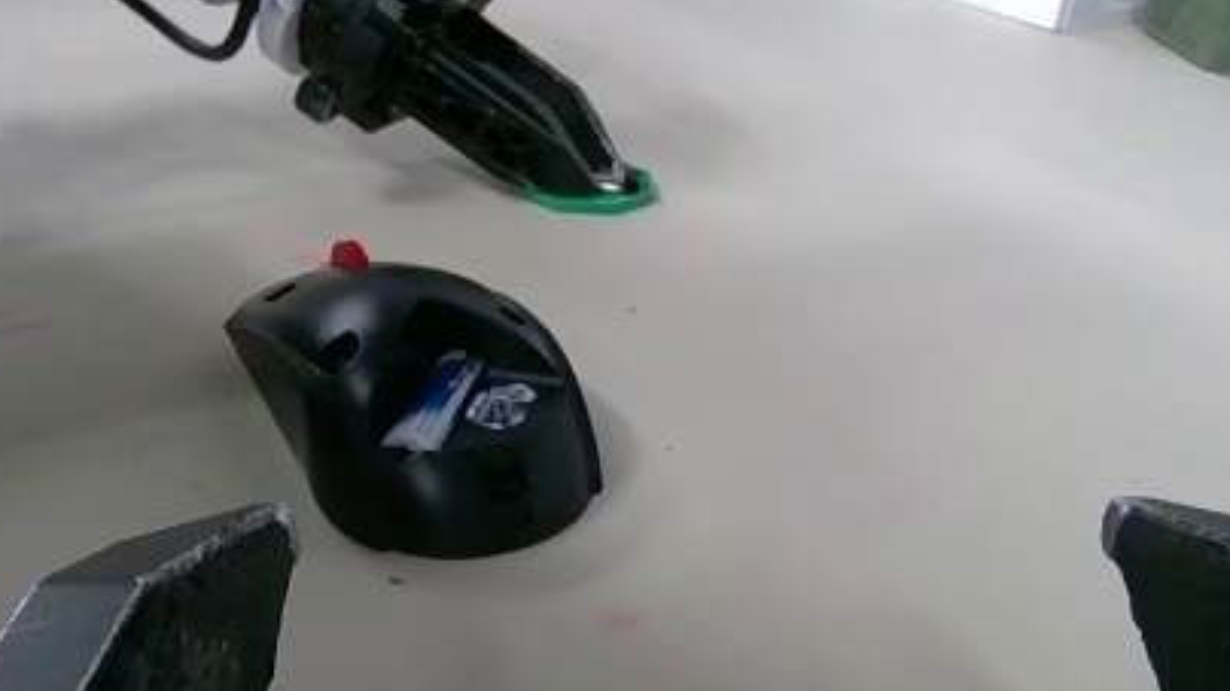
Measured across, the glossy black curved mouse cover comes to 6 centimetres.
